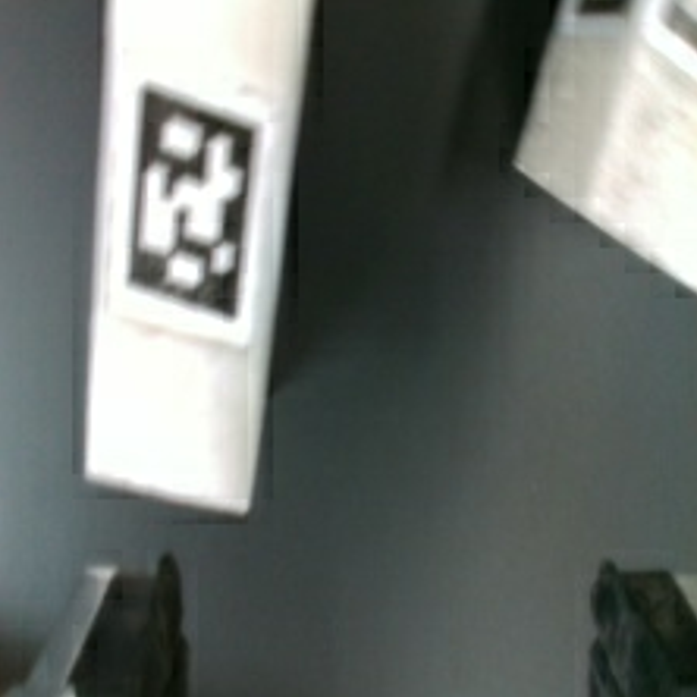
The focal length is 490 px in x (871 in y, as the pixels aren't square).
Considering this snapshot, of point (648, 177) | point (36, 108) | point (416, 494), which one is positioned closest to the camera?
point (648, 177)

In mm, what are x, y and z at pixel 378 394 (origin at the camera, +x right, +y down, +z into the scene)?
(8, 7, 128)

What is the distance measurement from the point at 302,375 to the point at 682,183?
8.3cm

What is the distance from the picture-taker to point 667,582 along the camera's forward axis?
0.075m

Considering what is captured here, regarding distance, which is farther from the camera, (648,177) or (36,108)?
(36,108)

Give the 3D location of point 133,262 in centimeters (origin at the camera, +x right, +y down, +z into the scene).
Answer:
(-3.8, -0.9, 8.8)

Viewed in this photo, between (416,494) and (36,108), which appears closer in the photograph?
(36,108)

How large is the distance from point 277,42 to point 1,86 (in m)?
0.069

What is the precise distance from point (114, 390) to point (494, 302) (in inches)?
3.43

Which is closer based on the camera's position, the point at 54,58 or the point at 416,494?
the point at 54,58

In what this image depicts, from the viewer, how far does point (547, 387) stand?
0.130 metres

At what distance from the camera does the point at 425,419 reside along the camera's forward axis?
0.426ft

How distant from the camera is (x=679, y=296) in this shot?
0.128 m

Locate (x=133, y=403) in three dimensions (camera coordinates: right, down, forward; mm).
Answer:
(-40, 6, 92)

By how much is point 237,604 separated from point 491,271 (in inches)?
3.32

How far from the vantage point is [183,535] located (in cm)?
13.2

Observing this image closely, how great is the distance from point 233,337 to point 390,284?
45 mm

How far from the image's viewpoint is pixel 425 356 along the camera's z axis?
0.126m

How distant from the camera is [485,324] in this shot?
4.96 inches

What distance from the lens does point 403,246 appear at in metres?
0.121

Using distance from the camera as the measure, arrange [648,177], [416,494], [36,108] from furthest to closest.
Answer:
1. [416,494]
2. [36,108]
3. [648,177]

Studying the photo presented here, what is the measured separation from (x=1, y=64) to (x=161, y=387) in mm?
58

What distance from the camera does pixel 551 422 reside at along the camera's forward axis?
13.2 cm
